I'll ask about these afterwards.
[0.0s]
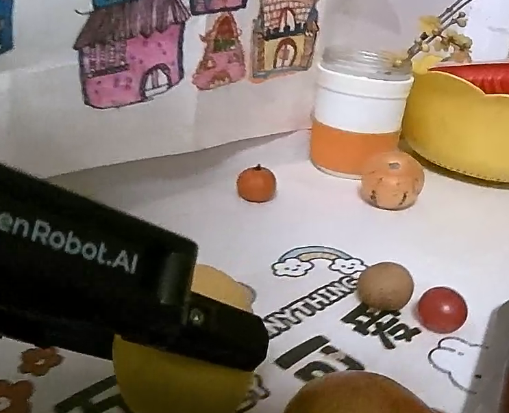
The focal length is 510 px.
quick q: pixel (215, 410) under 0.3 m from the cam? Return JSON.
{"estimate": true}

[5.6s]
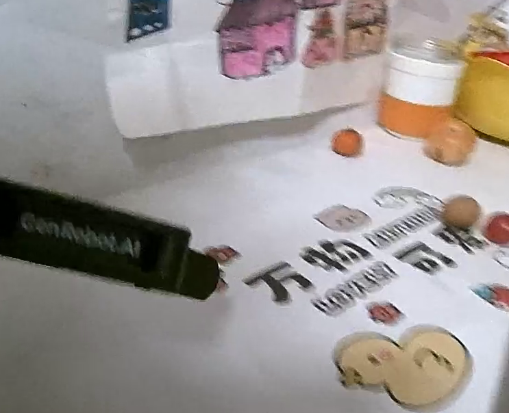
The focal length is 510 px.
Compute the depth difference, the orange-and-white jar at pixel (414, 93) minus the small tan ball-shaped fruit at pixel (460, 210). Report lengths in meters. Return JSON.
{"estimate_m": 0.160}

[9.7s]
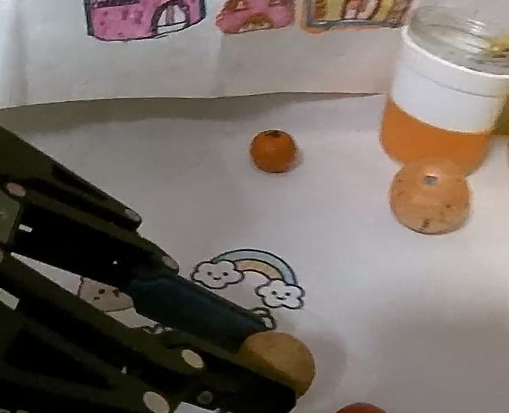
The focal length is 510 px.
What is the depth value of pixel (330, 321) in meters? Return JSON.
{"estimate_m": 0.240}

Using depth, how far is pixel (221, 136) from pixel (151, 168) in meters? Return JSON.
{"estimate_m": 0.057}

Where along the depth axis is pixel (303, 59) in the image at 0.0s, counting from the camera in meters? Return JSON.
{"estimate_m": 0.430}

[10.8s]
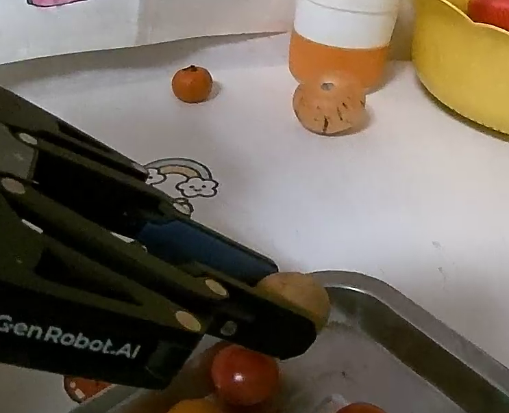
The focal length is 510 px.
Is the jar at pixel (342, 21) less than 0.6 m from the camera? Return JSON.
{"estimate": true}

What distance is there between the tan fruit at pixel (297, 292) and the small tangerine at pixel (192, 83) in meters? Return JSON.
{"estimate_m": 0.231}

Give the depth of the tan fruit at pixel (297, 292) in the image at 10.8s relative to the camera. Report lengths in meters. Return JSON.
{"estimate_m": 0.175}

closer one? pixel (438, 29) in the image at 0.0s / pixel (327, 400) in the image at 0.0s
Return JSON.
{"estimate": "pixel (327, 400) in the image at 0.0s"}

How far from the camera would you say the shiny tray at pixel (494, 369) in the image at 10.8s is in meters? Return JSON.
{"estimate_m": 0.182}

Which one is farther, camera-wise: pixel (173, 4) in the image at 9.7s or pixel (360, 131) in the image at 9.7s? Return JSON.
{"estimate": "pixel (360, 131) in the image at 9.7s"}

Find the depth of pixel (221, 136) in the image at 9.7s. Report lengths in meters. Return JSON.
{"estimate_m": 0.356}

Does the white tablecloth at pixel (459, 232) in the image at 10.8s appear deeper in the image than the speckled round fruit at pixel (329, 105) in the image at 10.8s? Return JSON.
{"estimate": false}

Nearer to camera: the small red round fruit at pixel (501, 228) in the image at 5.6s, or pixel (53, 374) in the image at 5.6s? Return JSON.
{"estimate": "pixel (53, 374) in the image at 5.6s"}

